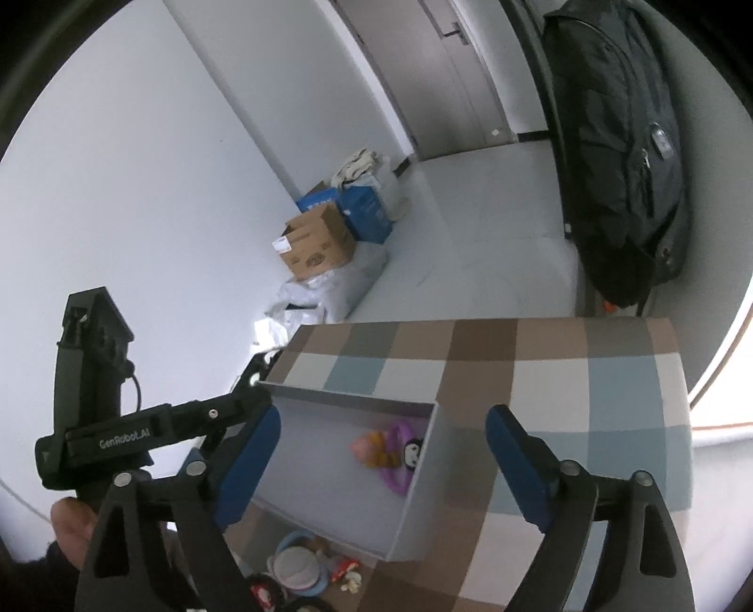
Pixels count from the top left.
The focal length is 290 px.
the box at [315, 243] est. width - 292 millimetres
viewer distance to the box at [315, 243] - 1082 millimetres
